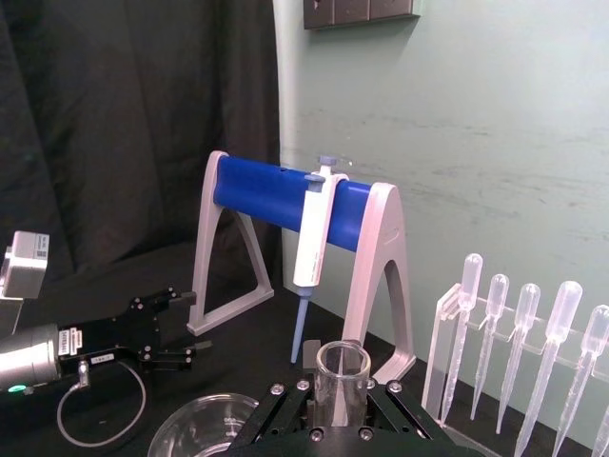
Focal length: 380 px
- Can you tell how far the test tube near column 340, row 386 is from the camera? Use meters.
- 0.123 m
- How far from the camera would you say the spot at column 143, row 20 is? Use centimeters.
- 71.7 cm
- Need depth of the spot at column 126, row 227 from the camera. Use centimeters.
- 82.7 cm
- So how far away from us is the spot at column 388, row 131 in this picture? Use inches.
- 31.4 in
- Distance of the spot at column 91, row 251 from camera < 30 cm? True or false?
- false
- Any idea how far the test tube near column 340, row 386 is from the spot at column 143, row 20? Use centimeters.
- 81.5 cm
